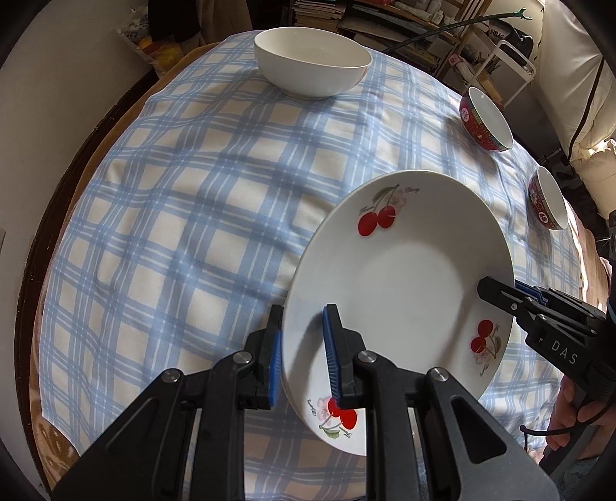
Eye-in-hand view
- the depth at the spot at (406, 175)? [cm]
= 12.6
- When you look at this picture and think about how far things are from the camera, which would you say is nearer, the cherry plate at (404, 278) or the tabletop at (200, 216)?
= cherry plate
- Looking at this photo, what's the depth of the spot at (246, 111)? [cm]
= 21.3
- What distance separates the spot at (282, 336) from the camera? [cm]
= 9.8
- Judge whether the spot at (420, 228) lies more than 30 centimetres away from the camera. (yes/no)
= No.
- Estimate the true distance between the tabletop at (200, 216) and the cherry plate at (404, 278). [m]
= 0.164
